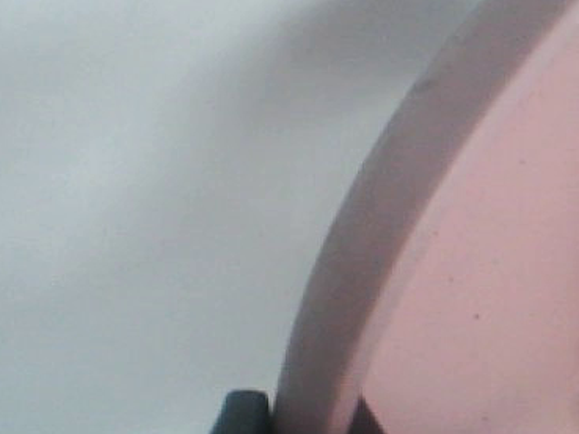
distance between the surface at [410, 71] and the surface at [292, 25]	2.0 inches
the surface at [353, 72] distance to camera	9.8 inches
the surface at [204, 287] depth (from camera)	9.5 inches
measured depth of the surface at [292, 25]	9.1 inches
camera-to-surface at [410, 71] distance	10.3 inches
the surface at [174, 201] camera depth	9.0 inches
